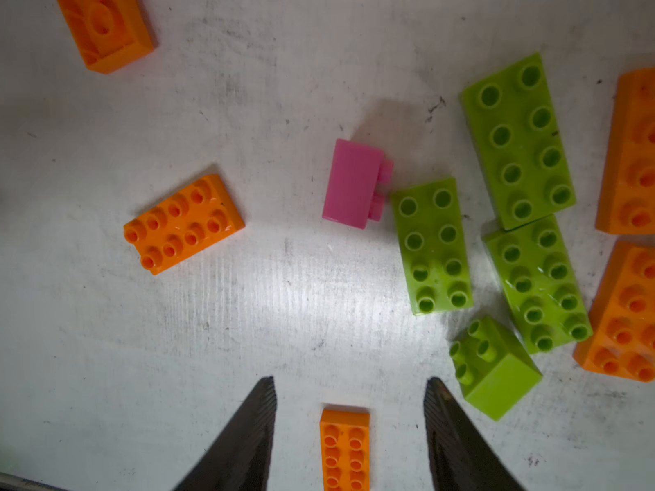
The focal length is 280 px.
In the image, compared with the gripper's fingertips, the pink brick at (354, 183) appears higher.
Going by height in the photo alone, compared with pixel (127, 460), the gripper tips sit higher.
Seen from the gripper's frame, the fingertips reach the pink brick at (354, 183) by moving 0.1 centimetres to the right, 5.6 centimetres up and 5.2 centimetres forward.
